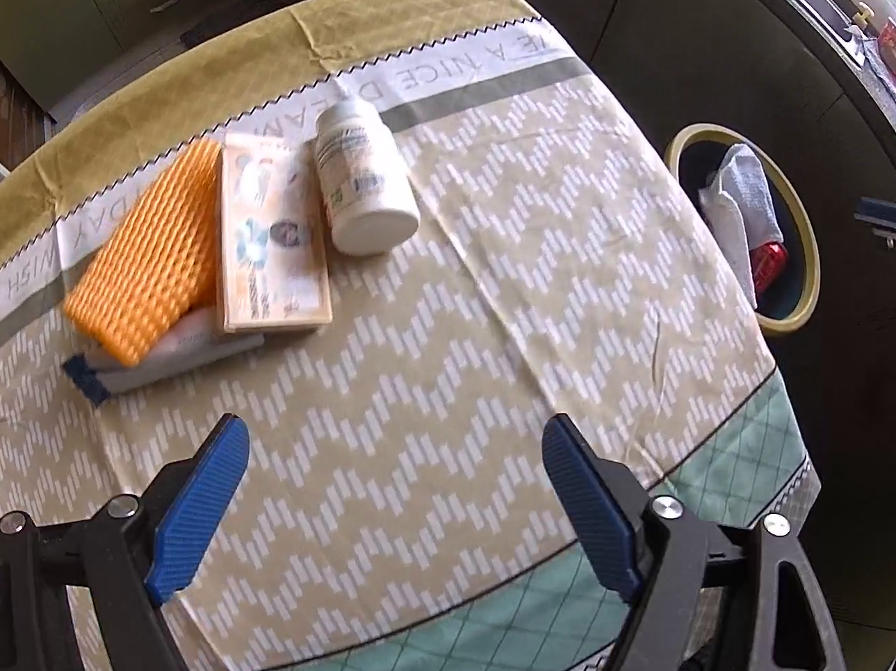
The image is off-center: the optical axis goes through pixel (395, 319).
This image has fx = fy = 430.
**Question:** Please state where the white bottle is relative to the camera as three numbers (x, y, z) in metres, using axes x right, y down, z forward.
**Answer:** (-0.016, -0.062, 0.201)

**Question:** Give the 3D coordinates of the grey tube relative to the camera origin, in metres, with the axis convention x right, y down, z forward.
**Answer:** (-0.120, 0.031, 0.206)

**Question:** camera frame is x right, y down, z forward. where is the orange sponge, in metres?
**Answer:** (-0.124, -0.029, 0.189)

